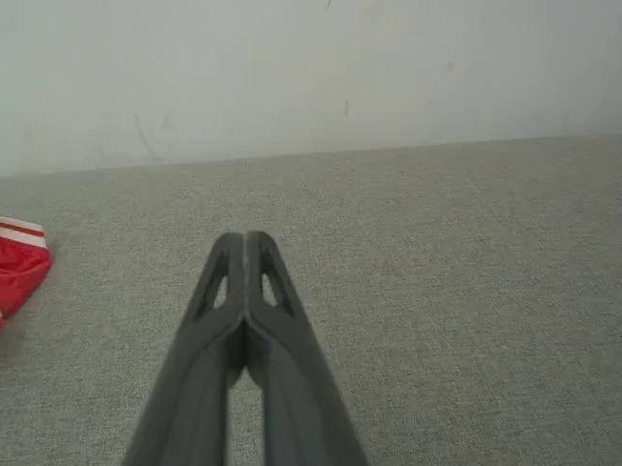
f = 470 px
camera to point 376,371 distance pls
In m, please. Roughly 0.265m from the viewpoint.
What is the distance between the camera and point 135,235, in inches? Somewhere near 14.0in.
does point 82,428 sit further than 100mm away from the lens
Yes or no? yes
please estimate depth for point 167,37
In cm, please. I'd say 50.8cm.
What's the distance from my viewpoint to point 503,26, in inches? Depth: 22.2in.
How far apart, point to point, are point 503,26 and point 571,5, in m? ~0.084m
